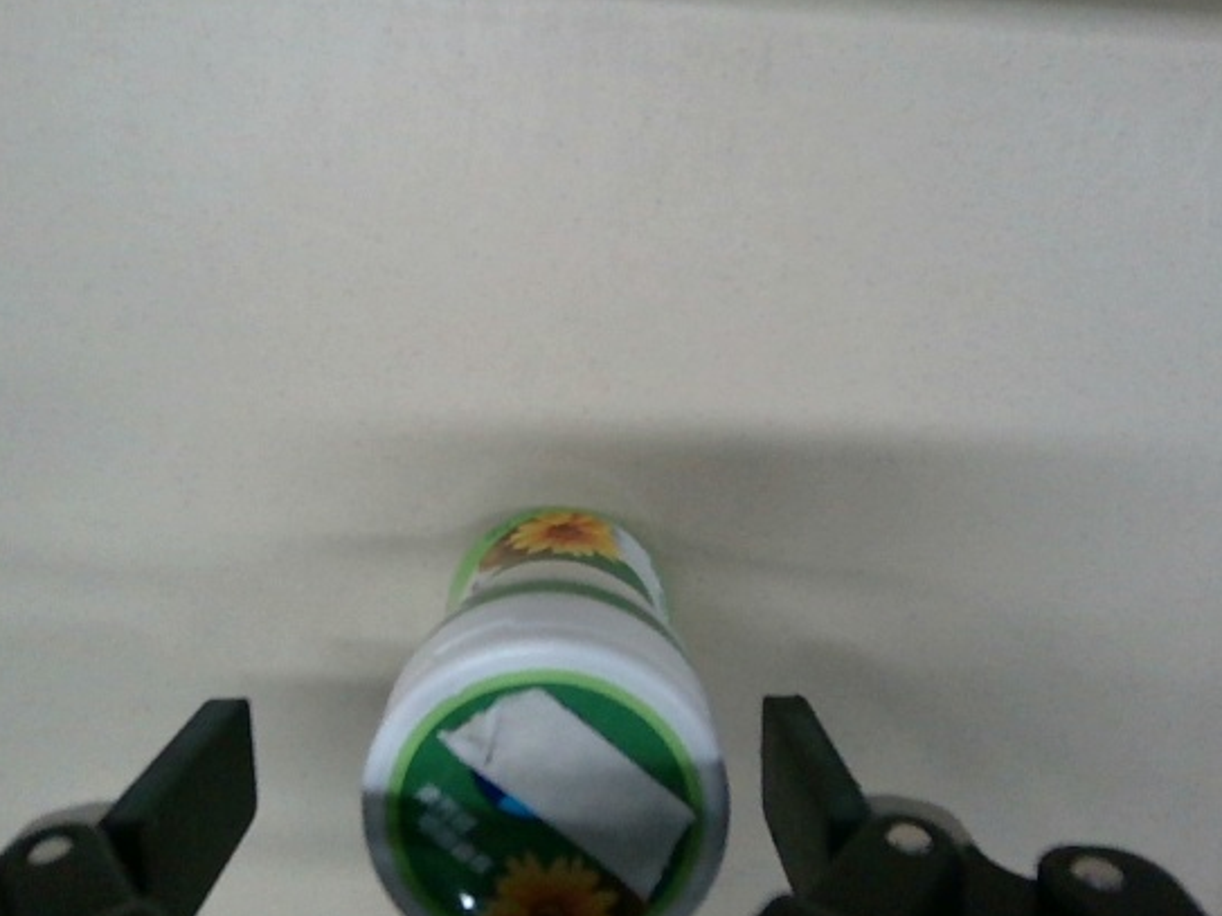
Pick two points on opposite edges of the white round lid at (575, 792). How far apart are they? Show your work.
Physical size ≈ 5.3 cm
Edges: (365, 792), (725, 792)
Apparent size = 725 - 365 = 360 px
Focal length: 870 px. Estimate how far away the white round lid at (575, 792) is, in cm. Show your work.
Depth = focal length · physical size / apparent size = 870 · 5.3 / 360 = 12.8 cm
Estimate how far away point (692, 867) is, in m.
0.126
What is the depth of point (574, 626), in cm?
12.9
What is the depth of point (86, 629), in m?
0.210
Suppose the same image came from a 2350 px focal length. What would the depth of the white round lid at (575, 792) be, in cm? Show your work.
Depth = focal length · physical size / apparent size = 2350 · 5.3 / 360 = 34.6 cm
